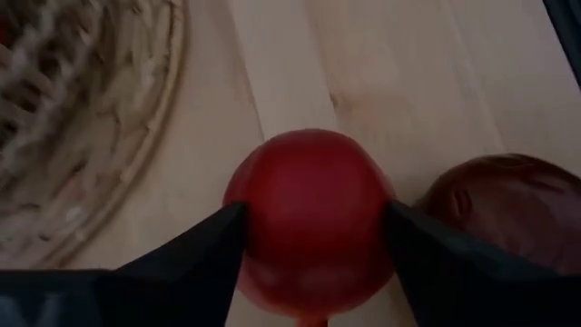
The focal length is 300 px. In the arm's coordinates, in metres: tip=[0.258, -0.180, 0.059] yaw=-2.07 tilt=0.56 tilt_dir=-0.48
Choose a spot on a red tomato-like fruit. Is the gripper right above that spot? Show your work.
Red tomato-like fruit: pixel (310, 182)
Going straight down, the gripper lands at: (320, 217)
Offset right in the picture ≈ -0.005 m
Offset up in the picture ≈ 0.011 m
Picture right, in the arm's axes = (cos(yaw), sin(yaw)) = (cos(-2.07), sin(-2.07)) = (-0.479, -0.878)
Picture up, in the arm's axes = (-sin(yaw), cos(yaw)) = (0.878, -0.479)
Move = offset right × picture right + offset up × picture up = -0.005 × (-0.479, -0.878) + 0.011 × (0.878, -0.479) = (0.012, -0.001) m
Target = tip + move = (0.258, -0.180) + (0.012, -0.001) = (0.270, -0.181) m
Distance to move = √(0.012² + (-0.001)²) = 0.012 m
Lined up (within 0.02 m)? 0.012 < 0.02, so yes
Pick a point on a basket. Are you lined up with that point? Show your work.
Basket: pixel (92, 50)
Going straight down, the gripper lands at: (320, 217)
Offset right in the picture ≈ -0.119 m
Offset up in the picture ≈ 0.090 m
Picture right, in the arm's axes = (cos(yaw), sin(yaw)) = (cos(-2.07), sin(-2.07)) = (-0.479, -0.878)
Picture up, in the arm's axes = (-sin(yaw), cos(yaw)) = (0.878, -0.479)
Move = offset right × picture right + offset up × picture up = -0.119 × (-0.479, -0.878) + 0.090 × (0.878, -0.479) = (0.136, 0.061) m
Target = tip + move = (0.258, -0.180) + (0.136, 0.061) = (0.394, -0.119) m
Distance to move = √(0.136² + 0.061²) = 0.149 m
Lined up (within 0.02 m)? 0.149 ≥ 0.02, so no
